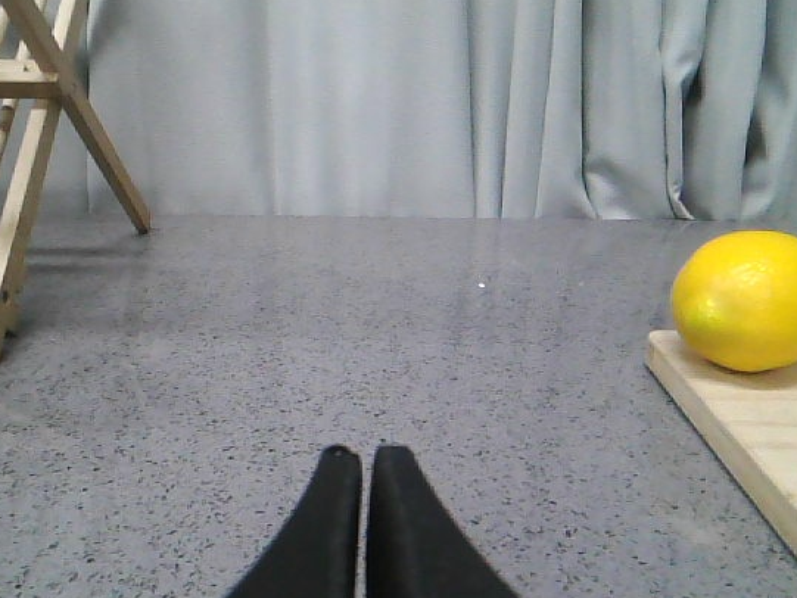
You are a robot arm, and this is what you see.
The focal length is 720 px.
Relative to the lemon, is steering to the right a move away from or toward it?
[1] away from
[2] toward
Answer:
[2]
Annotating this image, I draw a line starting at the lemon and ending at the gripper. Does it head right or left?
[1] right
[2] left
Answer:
[2]
